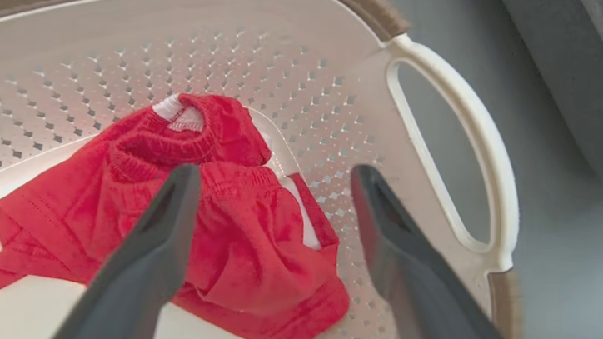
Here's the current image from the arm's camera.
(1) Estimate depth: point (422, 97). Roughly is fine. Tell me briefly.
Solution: Point (422, 97) has a depth from the camera of 366 mm.
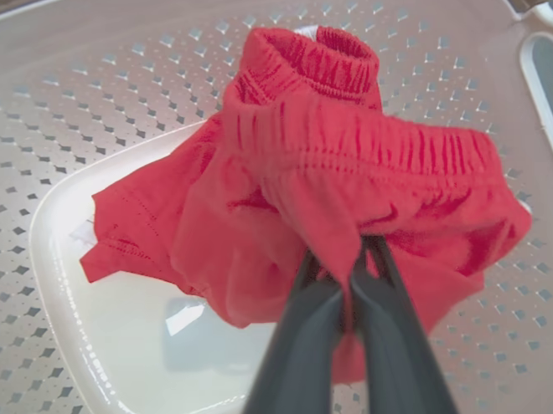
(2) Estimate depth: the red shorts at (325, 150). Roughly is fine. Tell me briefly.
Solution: The red shorts at (325, 150) has a depth from the camera of 89 mm.
